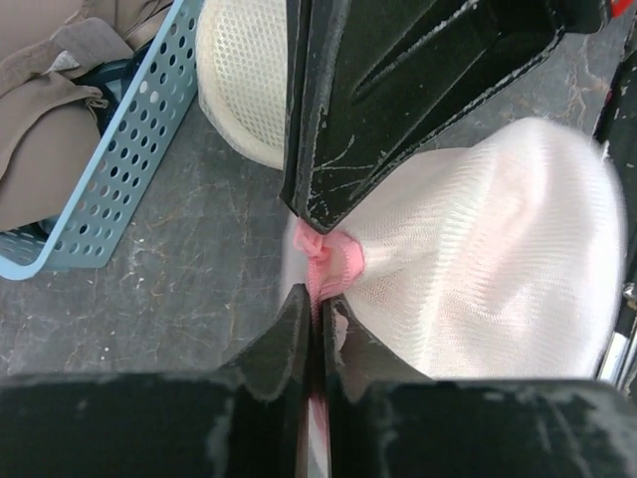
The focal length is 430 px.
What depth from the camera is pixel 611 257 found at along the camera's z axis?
165 mm

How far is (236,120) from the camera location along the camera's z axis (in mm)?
295

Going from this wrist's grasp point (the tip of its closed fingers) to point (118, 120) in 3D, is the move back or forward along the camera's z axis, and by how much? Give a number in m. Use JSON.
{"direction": "forward", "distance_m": 0.122}

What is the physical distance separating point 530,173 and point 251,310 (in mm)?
226

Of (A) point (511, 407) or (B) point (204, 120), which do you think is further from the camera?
(B) point (204, 120)

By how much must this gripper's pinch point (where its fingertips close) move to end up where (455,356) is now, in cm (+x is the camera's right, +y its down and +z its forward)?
(5.3, 2.6, 1.5)

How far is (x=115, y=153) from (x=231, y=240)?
0.103 m

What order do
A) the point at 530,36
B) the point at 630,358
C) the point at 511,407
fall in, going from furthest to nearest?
the point at 630,358
the point at 530,36
the point at 511,407

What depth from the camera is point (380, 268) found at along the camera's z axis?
0.479 feet

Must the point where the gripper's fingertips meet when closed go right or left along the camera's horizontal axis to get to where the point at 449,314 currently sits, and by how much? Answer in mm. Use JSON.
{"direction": "right", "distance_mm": 50}

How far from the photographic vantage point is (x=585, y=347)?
16.3cm

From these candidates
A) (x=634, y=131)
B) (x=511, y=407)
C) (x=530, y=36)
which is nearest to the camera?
(x=511, y=407)

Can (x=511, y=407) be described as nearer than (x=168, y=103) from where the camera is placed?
Yes

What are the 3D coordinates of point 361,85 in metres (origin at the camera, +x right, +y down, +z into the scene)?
(0.011, -0.037, 0.104)

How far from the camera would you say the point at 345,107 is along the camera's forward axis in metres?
0.105

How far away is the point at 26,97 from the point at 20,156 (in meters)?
0.045

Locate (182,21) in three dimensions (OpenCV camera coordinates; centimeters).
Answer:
(-9.2, -14.8, 29.3)

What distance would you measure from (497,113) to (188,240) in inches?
10.30

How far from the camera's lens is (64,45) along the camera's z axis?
32.0 centimetres

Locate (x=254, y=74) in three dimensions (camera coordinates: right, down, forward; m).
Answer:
(-0.043, -0.111, 0.290)

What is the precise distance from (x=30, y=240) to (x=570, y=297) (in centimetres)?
35.1

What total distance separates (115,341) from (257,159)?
0.602 feet

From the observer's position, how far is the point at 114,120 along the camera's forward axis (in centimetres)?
27.1

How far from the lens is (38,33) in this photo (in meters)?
0.322

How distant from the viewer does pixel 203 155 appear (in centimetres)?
35.1

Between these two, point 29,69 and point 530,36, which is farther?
point 29,69

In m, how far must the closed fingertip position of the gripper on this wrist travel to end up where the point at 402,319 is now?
0.032
